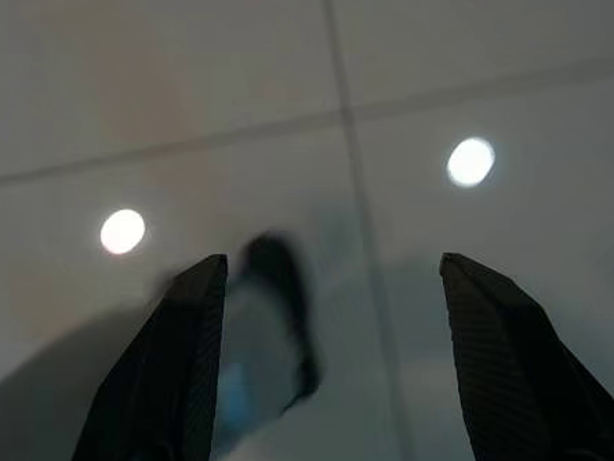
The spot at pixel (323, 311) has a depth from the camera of 65 centimetres.
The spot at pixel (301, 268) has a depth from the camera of 65 centimetres.
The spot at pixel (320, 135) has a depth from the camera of 65 centimetres.
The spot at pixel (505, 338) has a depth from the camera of 9 centimetres.
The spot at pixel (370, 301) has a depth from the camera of 64 centimetres.
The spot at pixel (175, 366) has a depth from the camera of 8 centimetres.
